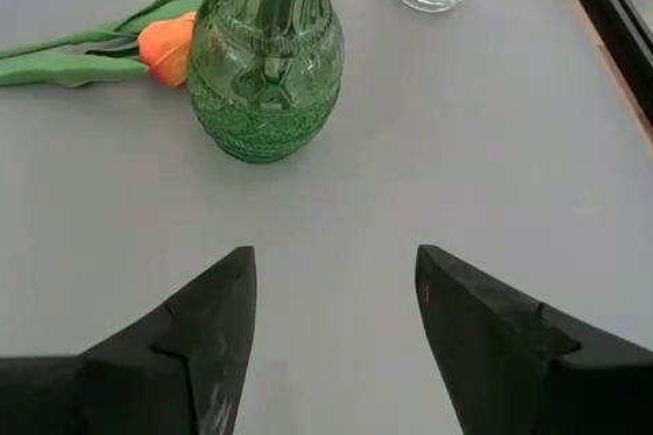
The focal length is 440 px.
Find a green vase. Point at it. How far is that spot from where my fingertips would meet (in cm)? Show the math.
Where the fingertips would meet: at (339, 265), depth ≈ 10.9 cm
Green vase: at (266, 67), depth ≈ 17.8 cm
Forward = object depth - fingertip depth = 17.8 - 10.9 = 6.9 cm
Right of the fingertips ≈ -2.3 cm
Down from the fingertips ≈ -6.8 cm
Total distance = sqrt(forward^2 + right^2 + down^2) = sqrt(6.9^2 + (-2.3)^2 + (-6.8)^2) = 10.0 cm
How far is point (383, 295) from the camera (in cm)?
22.0
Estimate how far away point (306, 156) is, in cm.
24.9
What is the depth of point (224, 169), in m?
0.236
